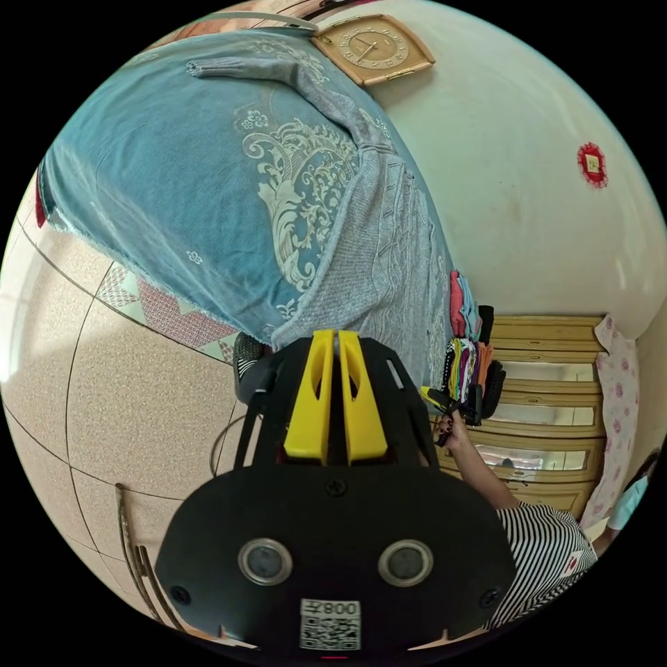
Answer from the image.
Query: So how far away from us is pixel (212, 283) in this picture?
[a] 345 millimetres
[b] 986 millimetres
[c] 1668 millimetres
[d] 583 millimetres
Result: a
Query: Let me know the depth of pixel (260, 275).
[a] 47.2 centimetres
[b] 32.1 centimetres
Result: b
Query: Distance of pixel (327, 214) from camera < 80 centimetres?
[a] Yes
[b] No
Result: a
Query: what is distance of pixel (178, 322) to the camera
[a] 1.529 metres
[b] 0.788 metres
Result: b
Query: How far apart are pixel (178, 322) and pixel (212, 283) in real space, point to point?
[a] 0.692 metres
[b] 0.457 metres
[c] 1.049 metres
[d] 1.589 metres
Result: a
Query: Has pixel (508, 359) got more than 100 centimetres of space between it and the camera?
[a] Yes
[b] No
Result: a
